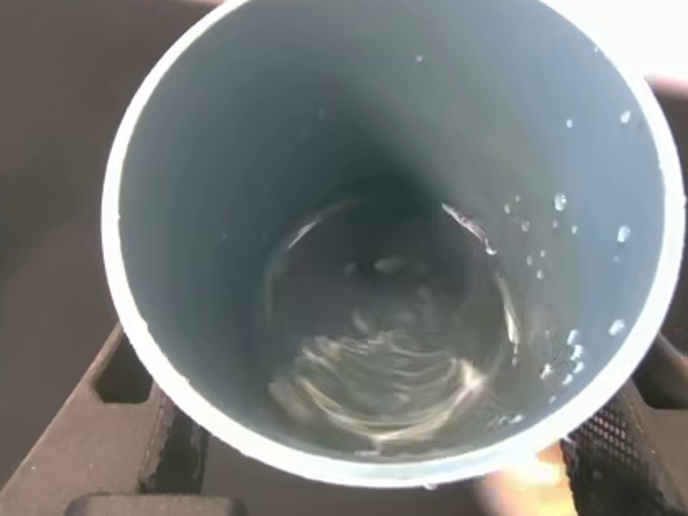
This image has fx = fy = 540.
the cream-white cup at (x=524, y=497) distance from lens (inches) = 10
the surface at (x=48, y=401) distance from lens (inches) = 12
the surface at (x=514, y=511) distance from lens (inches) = 10
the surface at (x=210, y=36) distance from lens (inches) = 4
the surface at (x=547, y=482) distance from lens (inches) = 10
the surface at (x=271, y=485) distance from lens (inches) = 11
